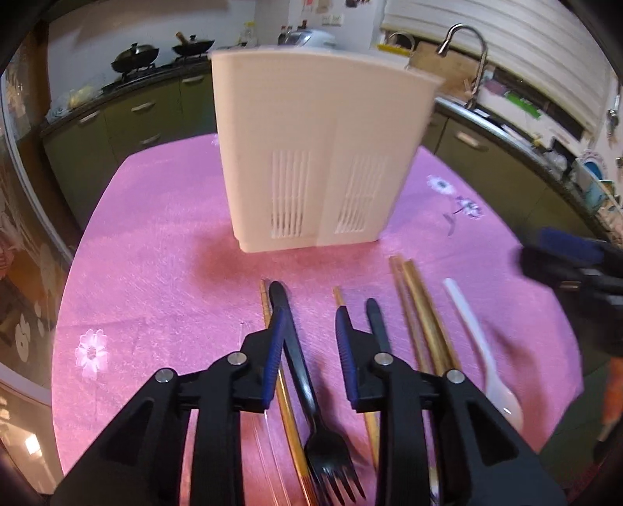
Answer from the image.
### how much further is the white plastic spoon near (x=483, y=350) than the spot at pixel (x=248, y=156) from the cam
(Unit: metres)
0.022 metres

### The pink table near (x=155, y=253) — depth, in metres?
0.190 metres

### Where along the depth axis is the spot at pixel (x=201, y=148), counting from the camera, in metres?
0.331 metres

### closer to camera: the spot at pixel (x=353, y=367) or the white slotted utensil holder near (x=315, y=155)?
the spot at pixel (x=353, y=367)

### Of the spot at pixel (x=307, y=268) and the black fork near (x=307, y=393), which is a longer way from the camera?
the spot at pixel (x=307, y=268)

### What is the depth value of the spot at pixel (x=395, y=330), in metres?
0.167 metres

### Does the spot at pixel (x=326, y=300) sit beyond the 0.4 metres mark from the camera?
no

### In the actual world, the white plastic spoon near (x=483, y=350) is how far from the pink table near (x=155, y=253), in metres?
0.305 metres

